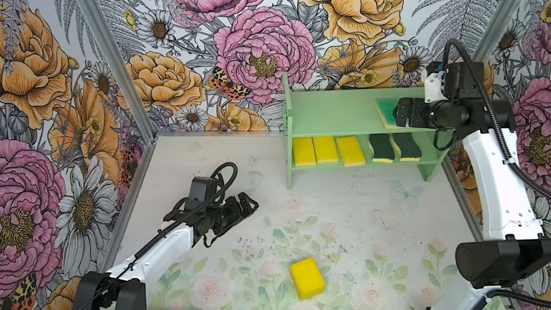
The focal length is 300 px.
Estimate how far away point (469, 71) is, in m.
0.500
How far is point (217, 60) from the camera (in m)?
1.036
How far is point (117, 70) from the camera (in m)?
1.025
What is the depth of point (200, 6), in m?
0.905
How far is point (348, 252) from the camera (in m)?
0.919
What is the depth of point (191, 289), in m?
0.850
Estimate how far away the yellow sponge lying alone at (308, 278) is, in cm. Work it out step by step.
Edges: (301, 261), (314, 296)
Actual size ~ 10.2 cm
Apparent size = sqrt((314 - 301)**2 + (296 - 261)**2) = 37 px
Distance from the camera = focal length * actual size / apparent size = 300 * 10.2 / 37 = 82.7 cm
